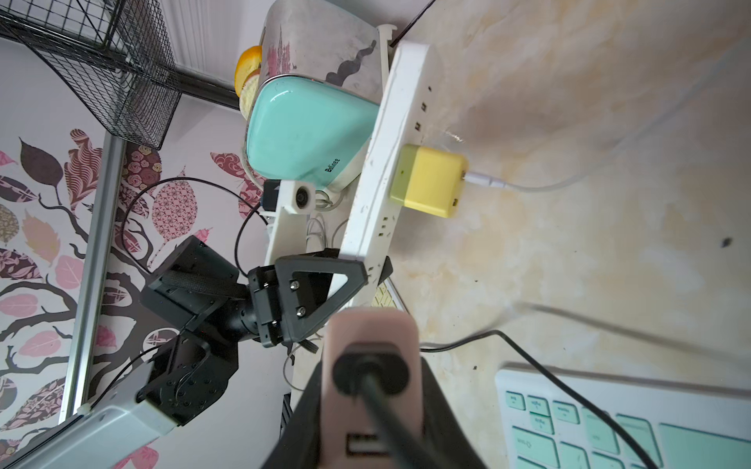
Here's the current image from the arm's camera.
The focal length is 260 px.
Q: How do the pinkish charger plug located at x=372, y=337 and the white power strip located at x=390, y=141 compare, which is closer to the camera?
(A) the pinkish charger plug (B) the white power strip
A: (A) the pinkish charger plug
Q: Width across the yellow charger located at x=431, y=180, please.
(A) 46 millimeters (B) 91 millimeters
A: (A) 46 millimeters
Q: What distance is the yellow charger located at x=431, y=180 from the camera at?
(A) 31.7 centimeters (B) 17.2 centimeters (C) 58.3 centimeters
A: (B) 17.2 centimeters
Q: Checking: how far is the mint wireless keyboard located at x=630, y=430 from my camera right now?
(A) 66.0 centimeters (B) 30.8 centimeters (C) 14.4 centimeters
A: (C) 14.4 centimeters
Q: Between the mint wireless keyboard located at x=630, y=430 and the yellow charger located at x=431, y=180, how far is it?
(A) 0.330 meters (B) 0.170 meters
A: (B) 0.170 meters
